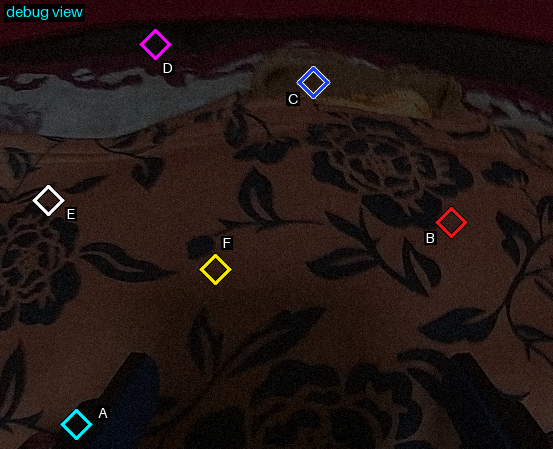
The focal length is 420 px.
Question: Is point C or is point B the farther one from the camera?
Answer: point C

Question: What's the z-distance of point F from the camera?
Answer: 149 millimetres

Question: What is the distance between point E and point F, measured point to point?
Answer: 105 millimetres

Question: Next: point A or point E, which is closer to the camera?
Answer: point A

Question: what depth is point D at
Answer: 394 millimetres

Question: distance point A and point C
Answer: 213 millimetres

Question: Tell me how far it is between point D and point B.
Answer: 360 millimetres

